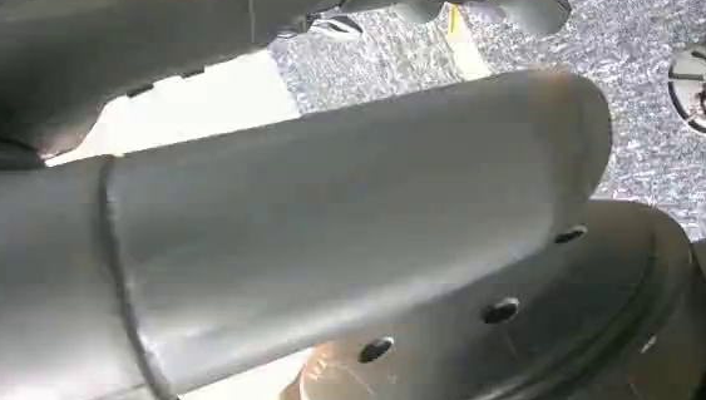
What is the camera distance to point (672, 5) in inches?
18.72

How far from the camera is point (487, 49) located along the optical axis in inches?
25.50

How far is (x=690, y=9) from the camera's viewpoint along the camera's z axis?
0.47 meters

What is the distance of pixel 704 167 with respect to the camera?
0.51 meters

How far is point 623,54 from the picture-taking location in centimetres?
52.8
